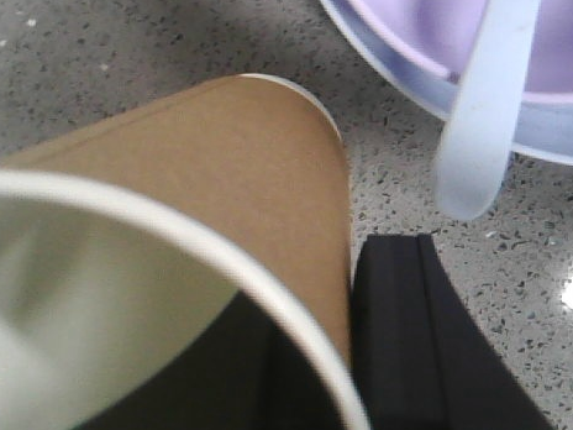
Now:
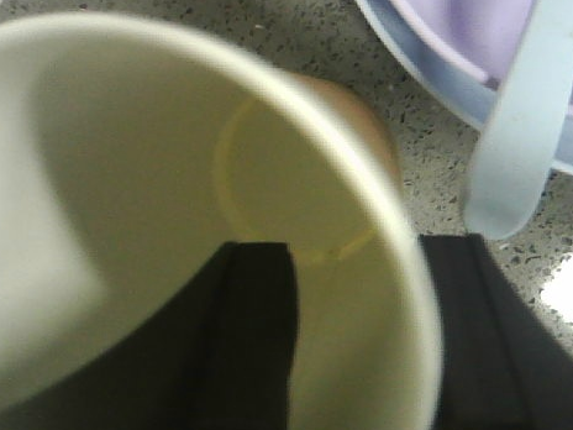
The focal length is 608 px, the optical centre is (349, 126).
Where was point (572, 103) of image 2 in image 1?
[528, 90]
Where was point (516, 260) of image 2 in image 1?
[503, 246]
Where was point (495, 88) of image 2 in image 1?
[456, 82]
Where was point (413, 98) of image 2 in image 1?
[393, 101]
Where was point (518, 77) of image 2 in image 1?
[475, 70]
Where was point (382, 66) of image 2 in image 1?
[362, 73]
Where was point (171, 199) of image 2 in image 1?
hidden
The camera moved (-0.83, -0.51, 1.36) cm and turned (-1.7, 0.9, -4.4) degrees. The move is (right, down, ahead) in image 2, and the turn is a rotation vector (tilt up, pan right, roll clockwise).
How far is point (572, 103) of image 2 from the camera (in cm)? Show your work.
In image 1: (528, 90)
Lens distortion: small
Without the rotation = (528, 90) rotated by (1.7, -0.9, 4.4) degrees = (521, 86)
Shift in x = 521 − 572 = -51 px
Pixels from centre = 521 − 349 = 172 px
Depth = (focal length × move right − pixels from centre × move ahead) ÷ shift = (608 × (-0.83) − 172 × 1.36) ÷ (-51) = (-504.64 − 233.92) ÷ (-51) = -738.56 ÷ (-51) = 14.5 cm
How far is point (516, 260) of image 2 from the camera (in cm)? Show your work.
In image 1: (503, 246)
Lens distortion: small
Without the rotation = (503, 246) rotated by (1.7, -0.9, 4.4) degrees = (483, 238)
Shift in x = 483 − 516 = -33 px
Pixels from centre = 483 − 349 = 134 px
Depth = (focal length × move right − pixels from centre × move ahead) ÷ shift = (608 × (-0.83) − 134 × 1.36) ÷ (-33) = (-504.64 − 182.24) ÷ (-33) = -686.88 ÷ (-33) = 20.8 cm
